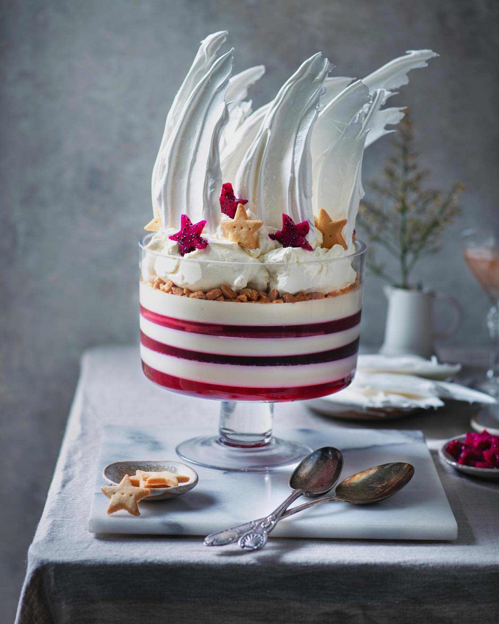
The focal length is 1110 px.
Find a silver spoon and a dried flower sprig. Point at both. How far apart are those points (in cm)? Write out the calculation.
Silver spoon: pixel (345, 492), depth: about 94.3 cm
Dried flower sprig: pixel (406, 209), depth: about 136.4 cm
Difference across the image: about 29.9 cm
Depth difference = 136.4 - 94.3 = 42.1 cm
Total distance = sqrt(difference across the image^2 + depth difference^2) = sqrt(29.9^2 + 42.1^2) = 51.6 cm
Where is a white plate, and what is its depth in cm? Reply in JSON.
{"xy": [358, 412], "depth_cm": 116.1}
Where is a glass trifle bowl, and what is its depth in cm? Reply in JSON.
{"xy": [248, 346], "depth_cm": 93.3}
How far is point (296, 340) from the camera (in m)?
0.941
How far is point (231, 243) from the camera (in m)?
0.931
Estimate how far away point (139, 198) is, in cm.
145.3
